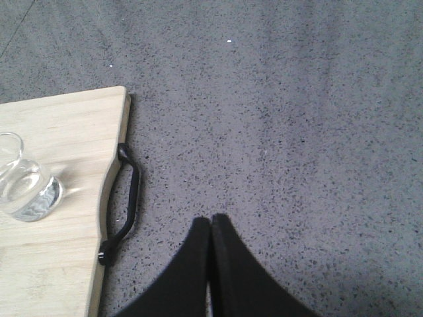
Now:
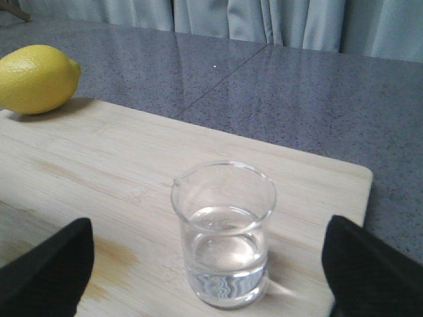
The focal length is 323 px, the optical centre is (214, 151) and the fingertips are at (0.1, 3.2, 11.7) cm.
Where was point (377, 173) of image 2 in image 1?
[137, 84]
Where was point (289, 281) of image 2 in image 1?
[77, 183]
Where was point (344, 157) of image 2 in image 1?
[115, 81]
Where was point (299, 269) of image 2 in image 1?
[83, 173]
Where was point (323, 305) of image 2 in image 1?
[98, 186]
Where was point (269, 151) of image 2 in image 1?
[53, 103]
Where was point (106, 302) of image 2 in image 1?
out of view
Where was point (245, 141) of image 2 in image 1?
[33, 103]
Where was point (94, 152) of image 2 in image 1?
out of view
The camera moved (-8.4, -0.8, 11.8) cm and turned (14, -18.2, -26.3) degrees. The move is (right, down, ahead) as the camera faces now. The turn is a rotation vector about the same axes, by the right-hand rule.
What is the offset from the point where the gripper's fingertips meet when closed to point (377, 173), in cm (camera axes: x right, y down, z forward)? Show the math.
Same point in image 1: (137, 84)
Lens distortion: small
Without the rotation = (137, 84) rotated by (-14, 18.2, 26.3) degrees = (257, 159)
Shift in x = 257 − 377 = -120 px
Pixels from centre = 257 − 214 = 43 px
Depth = (focal length × move right − pixels from centre × move ahead) / shift = (323 × (-8.4) − 43 × 11.8) / (-120) = (-2713.2 − 507.4) / (-120) = -3220.6 / (-120) = 26.8 cm
Right of the camera = (x − centre x) × depth / focal length = (377 − 214) × 26.8 / 323 = 13.5 cm
Down from the camera = (y − centre y) × depth / focal length = (173 − 151) × 26.8 / 323 = 1.8 cm
From the fingertips = (right, down, depth) − fingertips = (13.5, 1.8, 26.8) − (0.1, 3.2, 11.7) = (13.4, -1.4, 15.1) cm
Between the fingers? no
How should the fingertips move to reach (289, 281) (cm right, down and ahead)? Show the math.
Same point in image 1: (77, 183)
Lens distortion: small
Without the rotation = (77, 183) rotated by (-14, 18.2, 26.3) degrees = (164, 218)
Shift in x = 164 − 289 = -125 px
Pixels from centre = 164 − 214 = -50 px
Depth = (focal length × move right − pixels from centre × move ahead) / shift = (323 × (-8.4) − (-50) × 11.8) / (-125) = (-2713.2 − (-590)) / (-125) = -2123.2 / (-125) = 17.0 cm
Right of the camera = (x − centre x) × depth / focal length = (289 − 214) × 17.0 / 323 = 3.9 cm
Down from the camera = (y − centre y) × depth / focal length = (281 − 151) × 17.0 / 323 = 6.8 cm
From the fingertips = (right, down, depth) − fingertips = (3.9, 6.8, 17.0) − (0.1, 3.2, 11.7) = (3.8, 3.6, 5.3) cm
Between the fingers? no
